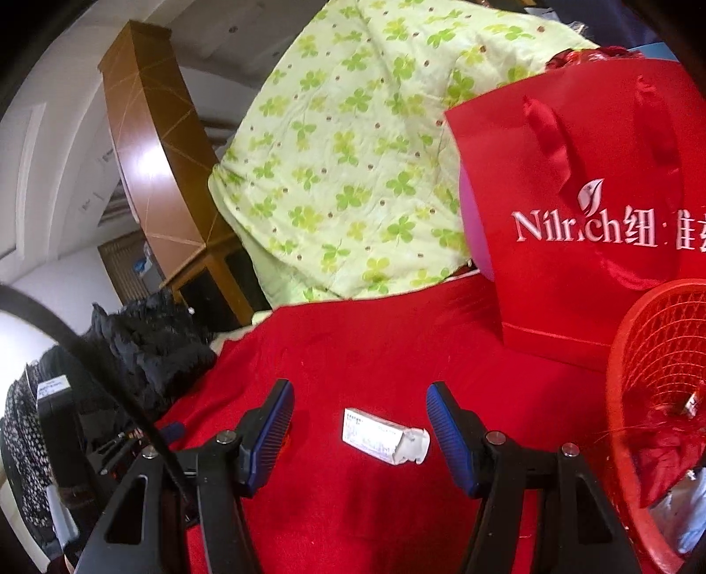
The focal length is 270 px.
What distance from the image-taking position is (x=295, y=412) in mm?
474

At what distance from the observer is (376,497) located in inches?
9.74

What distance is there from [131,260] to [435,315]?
4811mm

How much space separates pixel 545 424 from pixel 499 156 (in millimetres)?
291

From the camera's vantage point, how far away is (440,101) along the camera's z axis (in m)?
0.513

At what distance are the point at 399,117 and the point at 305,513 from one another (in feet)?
3.508

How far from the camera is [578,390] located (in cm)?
22.8

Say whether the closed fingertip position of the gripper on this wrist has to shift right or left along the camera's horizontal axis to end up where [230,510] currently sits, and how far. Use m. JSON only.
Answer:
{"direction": "left", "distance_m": 0.032}

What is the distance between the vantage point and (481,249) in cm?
51.3

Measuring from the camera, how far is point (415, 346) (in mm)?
485

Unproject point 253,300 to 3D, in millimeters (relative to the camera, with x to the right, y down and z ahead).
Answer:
(-460, -46, 1140)

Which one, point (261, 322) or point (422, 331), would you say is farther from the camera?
point (261, 322)

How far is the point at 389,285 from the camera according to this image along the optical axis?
84.4 centimetres

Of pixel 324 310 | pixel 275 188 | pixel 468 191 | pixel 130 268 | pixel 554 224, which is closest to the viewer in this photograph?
pixel 554 224

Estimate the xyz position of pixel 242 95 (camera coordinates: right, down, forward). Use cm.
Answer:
(-140.5, -263.4, 230.0)

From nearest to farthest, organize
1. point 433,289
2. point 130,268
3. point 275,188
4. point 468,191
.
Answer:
point 468,191 < point 433,289 < point 275,188 < point 130,268

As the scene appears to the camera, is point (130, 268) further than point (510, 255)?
Yes

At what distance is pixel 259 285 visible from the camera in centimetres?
119.4

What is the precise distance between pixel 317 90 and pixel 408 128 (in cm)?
40.9

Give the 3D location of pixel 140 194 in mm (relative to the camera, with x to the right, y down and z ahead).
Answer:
(-1047, -567, 904)

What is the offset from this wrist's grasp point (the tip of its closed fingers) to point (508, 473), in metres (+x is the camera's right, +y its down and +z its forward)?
(0.041, 0.009, -0.072)

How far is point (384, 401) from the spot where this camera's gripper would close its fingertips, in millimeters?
287

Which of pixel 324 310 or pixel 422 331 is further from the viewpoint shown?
pixel 324 310

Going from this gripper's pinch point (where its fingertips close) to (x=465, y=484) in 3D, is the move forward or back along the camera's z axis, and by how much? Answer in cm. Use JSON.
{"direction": "back", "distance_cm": 6.3}

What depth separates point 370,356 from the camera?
52.6cm

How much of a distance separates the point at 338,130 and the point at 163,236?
899mm

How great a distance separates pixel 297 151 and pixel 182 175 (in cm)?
53.0
